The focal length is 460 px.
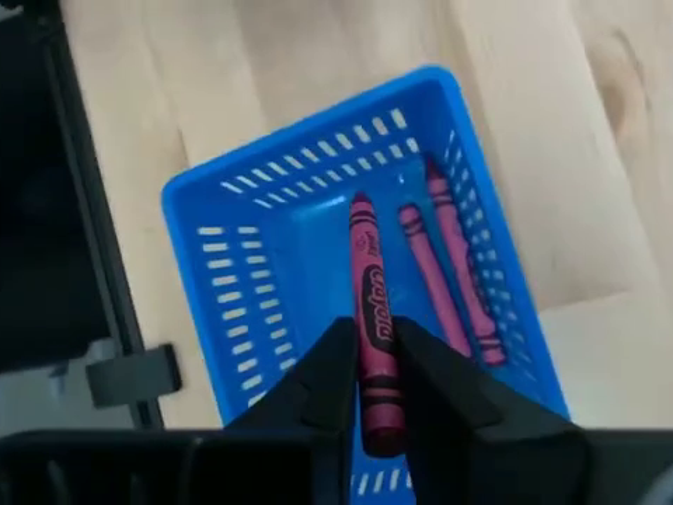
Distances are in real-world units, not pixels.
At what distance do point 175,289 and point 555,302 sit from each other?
17.8cm

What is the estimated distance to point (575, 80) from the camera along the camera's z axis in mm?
176

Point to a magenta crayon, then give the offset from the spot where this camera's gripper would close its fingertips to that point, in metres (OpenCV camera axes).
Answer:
(370, 286), offset (-0.002, -0.011, -0.004)

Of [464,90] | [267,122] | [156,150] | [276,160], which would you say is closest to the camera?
[276,160]

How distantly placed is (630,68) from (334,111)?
0.117 m

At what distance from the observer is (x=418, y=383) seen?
0.265 ft

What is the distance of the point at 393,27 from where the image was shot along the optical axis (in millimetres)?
199

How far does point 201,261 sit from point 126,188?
0.104 metres

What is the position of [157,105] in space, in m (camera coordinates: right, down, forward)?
(-0.094, -0.077, 0.238)

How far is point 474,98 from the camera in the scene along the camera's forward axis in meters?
0.188

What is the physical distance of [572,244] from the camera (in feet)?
0.578

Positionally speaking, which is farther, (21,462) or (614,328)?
(614,328)

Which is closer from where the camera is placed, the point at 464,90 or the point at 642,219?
the point at 642,219

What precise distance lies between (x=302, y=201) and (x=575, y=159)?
0.113 metres

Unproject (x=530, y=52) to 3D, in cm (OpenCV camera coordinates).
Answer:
(7.8, -8.0, 18.2)

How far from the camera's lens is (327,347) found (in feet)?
0.281

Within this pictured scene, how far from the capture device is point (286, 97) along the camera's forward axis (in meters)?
0.215

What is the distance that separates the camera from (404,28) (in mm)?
198
